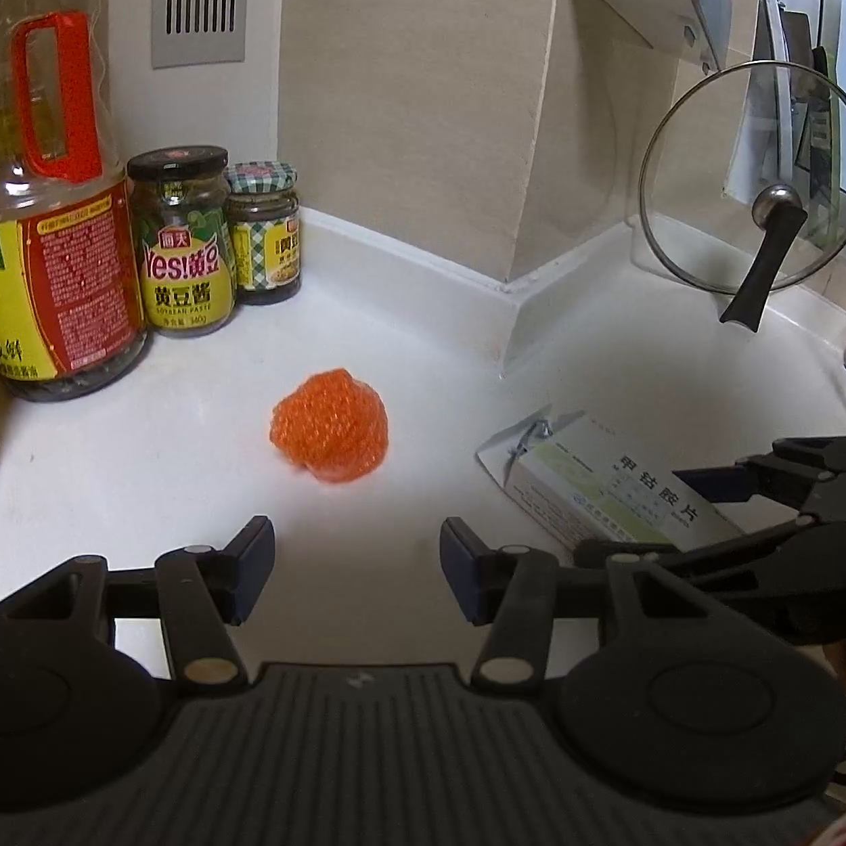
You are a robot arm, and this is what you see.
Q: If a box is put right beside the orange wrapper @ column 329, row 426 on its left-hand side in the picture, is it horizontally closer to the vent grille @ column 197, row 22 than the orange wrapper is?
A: Yes
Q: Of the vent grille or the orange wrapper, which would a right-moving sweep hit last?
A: The orange wrapper
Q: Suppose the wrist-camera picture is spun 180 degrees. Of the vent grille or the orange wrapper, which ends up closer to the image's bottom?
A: The vent grille
